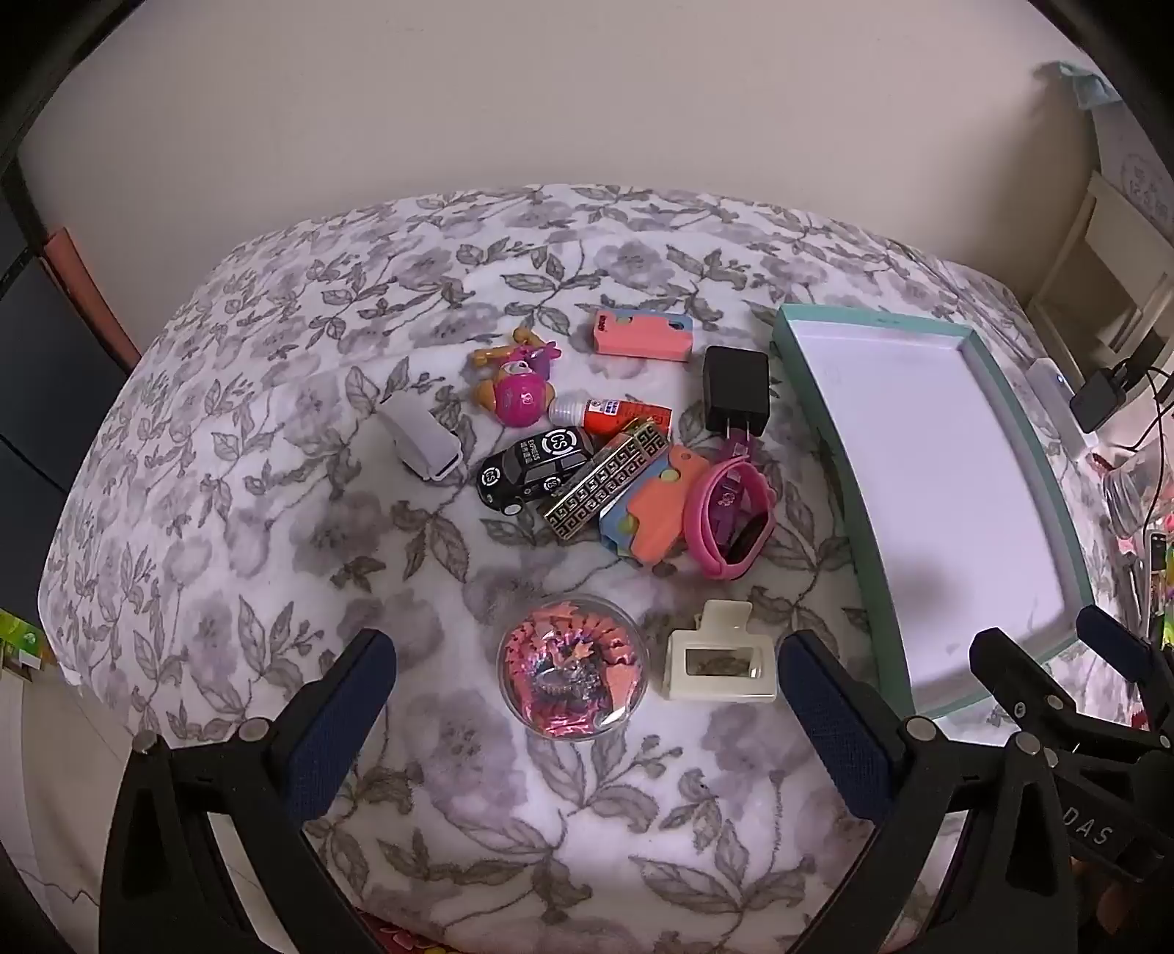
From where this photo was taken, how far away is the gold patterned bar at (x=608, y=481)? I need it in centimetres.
approximately 24.2 cm
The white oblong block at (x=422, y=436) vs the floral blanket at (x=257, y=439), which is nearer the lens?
the white oblong block
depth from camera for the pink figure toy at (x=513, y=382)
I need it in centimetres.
approximately 25.9 cm
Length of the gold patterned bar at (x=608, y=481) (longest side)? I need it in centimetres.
approximately 8.0 cm
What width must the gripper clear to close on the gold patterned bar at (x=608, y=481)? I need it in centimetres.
approximately 2.6 cm
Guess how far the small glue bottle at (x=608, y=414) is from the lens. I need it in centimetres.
approximately 26.5 cm
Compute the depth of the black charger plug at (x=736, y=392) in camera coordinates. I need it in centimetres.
approximately 26.0 cm
